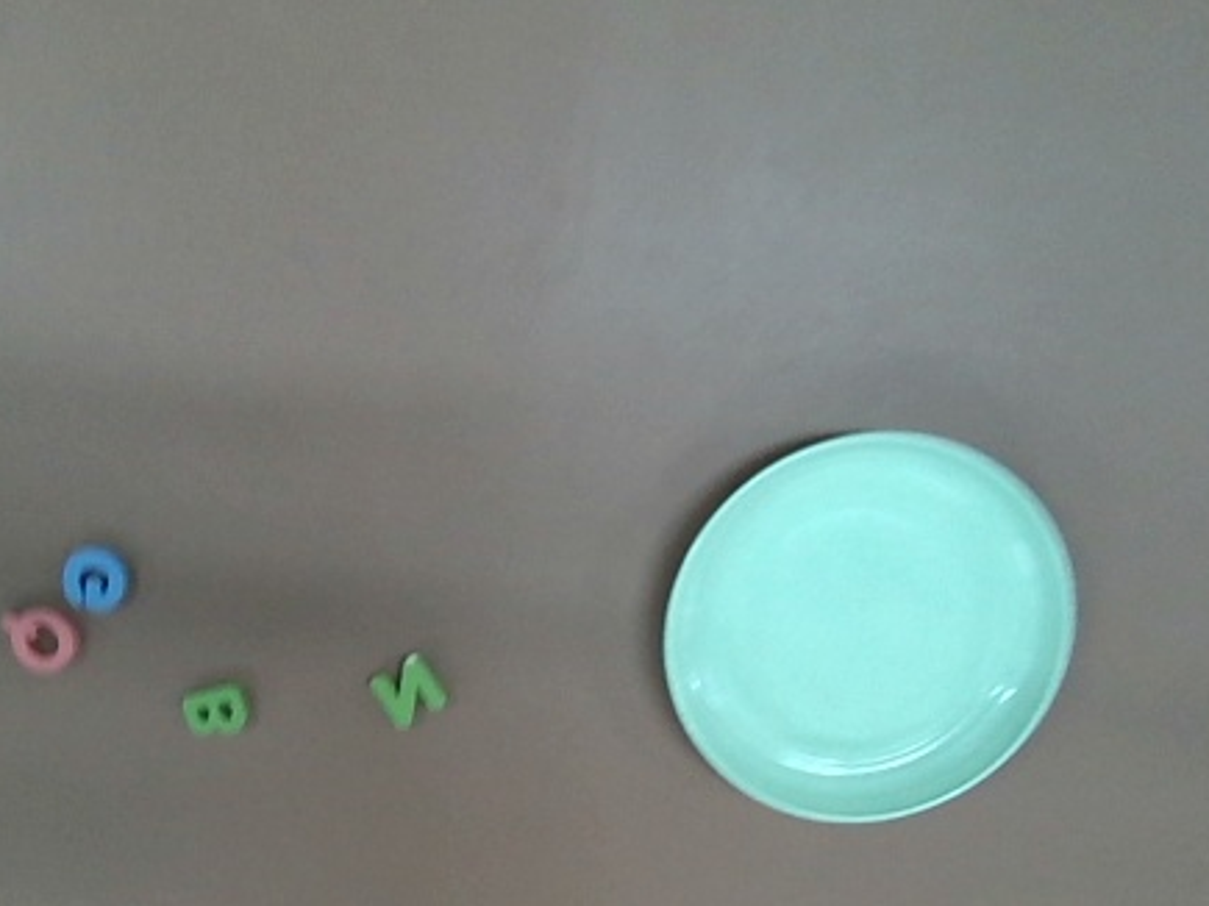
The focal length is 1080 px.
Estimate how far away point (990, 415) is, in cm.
51.7
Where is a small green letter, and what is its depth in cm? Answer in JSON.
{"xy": [415, 685], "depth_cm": 55.3}
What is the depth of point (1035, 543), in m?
0.519
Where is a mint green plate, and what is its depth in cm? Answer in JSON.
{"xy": [874, 607], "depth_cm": 53.9}
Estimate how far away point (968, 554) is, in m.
0.531
